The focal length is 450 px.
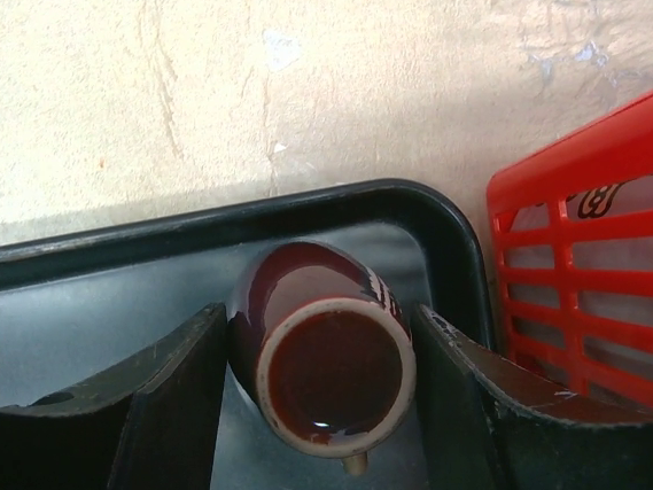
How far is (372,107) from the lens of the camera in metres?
0.20

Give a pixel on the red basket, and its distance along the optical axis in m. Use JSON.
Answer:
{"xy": [591, 254], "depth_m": 0.131}

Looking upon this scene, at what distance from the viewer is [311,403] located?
0.386 feet

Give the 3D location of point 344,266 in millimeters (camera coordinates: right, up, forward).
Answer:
(6, -7, 136)

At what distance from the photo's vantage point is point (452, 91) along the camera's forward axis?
0.21 meters

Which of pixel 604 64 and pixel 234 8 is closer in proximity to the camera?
pixel 234 8

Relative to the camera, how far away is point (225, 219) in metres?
0.17

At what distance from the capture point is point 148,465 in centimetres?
7.8

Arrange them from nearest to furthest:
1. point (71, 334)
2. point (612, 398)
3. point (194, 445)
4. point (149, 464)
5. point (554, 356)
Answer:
point (149, 464)
point (194, 445)
point (612, 398)
point (554, 356)
point (71, 334)

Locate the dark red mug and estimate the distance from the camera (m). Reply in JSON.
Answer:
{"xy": [332, 375], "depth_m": 0.118}

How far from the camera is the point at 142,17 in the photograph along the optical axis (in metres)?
0.19

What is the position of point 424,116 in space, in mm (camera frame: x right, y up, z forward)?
(44, 58, 206)

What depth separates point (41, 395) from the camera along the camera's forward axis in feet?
0.60

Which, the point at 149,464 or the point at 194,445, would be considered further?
the point at 194,445

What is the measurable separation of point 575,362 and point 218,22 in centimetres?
18.9

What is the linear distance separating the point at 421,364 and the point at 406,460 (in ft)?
0.34

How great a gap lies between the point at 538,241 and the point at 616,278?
0.123 feet

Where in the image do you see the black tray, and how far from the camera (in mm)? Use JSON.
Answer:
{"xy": [86, 254], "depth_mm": 169}

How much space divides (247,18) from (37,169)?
4.21 inches

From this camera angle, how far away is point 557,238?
0.14m
